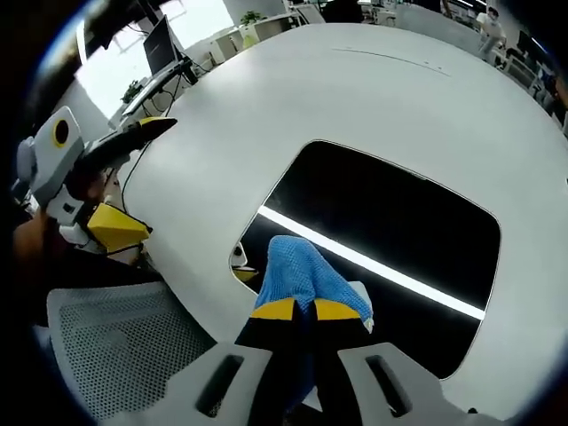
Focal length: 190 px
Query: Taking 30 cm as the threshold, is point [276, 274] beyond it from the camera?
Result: no
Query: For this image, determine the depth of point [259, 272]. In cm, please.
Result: 15.3
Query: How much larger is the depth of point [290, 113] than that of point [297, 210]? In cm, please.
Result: 6.5
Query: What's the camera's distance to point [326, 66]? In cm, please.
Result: 28.1
